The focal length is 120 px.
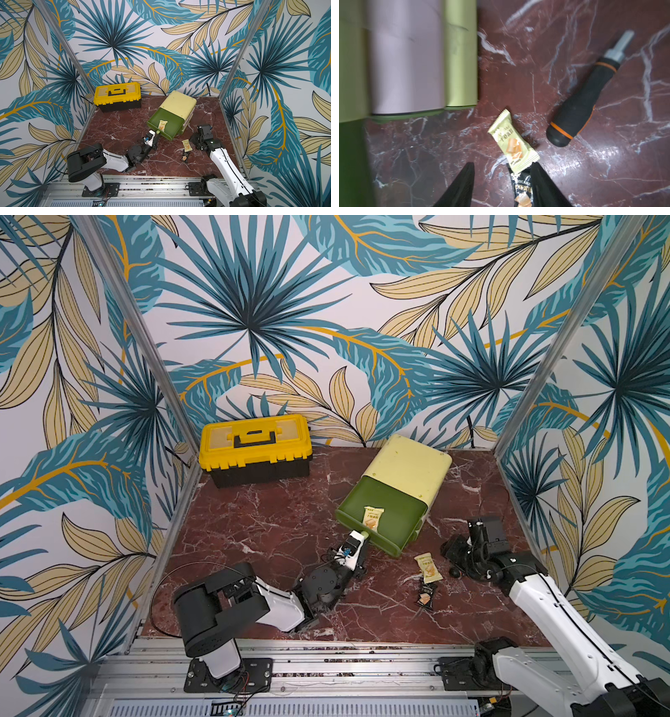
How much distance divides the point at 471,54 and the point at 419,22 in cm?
8.7

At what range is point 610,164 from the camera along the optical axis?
0.514 ft

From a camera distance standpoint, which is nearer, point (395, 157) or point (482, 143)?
point (482, 143)

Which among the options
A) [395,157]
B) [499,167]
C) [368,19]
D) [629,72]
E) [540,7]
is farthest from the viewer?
[395,157]

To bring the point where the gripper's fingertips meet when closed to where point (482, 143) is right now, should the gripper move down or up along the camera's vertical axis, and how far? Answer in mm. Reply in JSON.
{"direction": "down", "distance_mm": 28}

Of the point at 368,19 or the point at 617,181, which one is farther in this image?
the point at 617,181

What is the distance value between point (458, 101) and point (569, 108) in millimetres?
157

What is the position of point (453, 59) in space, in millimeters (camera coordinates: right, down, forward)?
(-71, -58, 171)

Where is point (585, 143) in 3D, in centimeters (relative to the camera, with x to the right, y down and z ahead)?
(12.1, 5.6, 16.8)

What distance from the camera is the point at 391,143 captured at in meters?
0.385

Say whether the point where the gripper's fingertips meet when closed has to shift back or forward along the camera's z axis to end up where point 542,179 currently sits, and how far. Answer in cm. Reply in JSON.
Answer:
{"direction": "back", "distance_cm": 2.2}

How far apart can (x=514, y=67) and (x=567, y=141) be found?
135 millimetres

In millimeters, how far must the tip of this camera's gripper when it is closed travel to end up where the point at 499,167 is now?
145

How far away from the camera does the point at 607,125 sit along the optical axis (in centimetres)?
15.7

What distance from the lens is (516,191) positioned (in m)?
0.196

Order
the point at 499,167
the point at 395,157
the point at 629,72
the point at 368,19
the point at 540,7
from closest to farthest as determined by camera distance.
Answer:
the point at 368,19
the point at 629,72
the point at 540,7
the point at 499,167
the point at 395,157

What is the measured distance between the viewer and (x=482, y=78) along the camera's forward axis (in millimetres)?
236

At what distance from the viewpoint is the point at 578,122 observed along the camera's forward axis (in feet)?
0.470

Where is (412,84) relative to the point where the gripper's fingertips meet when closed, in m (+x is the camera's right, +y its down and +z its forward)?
(-0.091, -0.067, 0.022)

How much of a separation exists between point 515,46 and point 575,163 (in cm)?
20.1

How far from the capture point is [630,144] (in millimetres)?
148

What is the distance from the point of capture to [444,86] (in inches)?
6.28

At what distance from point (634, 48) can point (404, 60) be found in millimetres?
262

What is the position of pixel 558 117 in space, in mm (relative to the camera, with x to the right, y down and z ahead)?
(76, 19, 156)

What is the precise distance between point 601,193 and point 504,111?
0.570ft

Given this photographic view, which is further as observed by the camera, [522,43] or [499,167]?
[499,167]

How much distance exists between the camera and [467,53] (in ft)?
0.629
